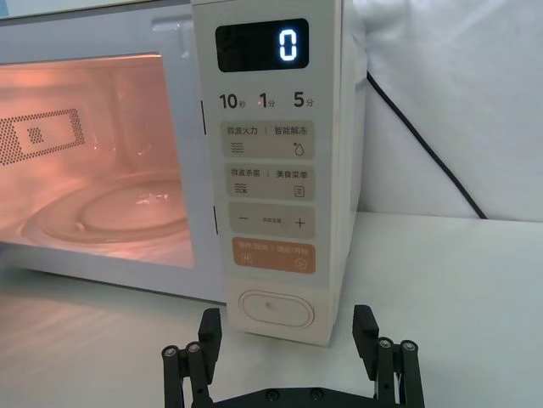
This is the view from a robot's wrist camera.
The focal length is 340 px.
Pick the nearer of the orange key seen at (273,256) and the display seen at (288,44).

The display, it seems.

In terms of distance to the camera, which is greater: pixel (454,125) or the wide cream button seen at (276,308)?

Looks like pixel (454,125).

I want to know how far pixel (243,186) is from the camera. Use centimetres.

Looks like 21.7 cm.

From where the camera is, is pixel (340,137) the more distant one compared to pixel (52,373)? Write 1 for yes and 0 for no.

0

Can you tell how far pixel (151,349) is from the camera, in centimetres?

It's about 27.4 cm away.

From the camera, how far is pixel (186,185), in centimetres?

Looks like 23.1 cm.

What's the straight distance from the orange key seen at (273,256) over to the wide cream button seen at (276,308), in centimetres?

4.5 cm or so.

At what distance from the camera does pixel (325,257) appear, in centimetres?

Looks like 21.9 cm.

